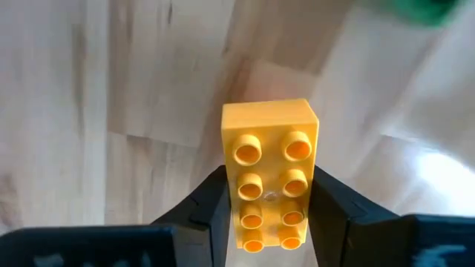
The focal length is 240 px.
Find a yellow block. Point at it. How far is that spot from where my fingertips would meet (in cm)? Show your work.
Where the fingertips would meet: pixel (265, 175), depth: about 10.9 cm
Yellow block: pixel (269, 129), depth: about 7.7 cm
Forward = object depth - fingertip depth = 7.7 - 10.9 = -3.2 cm
Right of the fingertips: about -0.2 cm
Down from the fingertips: about -2.0 cm
Distance = sqrt(forward^2 + right^2 + down^2) = sqrt((-3.2)^2 + (-0.2)^2 + (-2.0)^2) = 3.8 cm
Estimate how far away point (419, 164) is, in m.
0.14
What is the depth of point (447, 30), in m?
0.10
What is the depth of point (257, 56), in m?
0.10
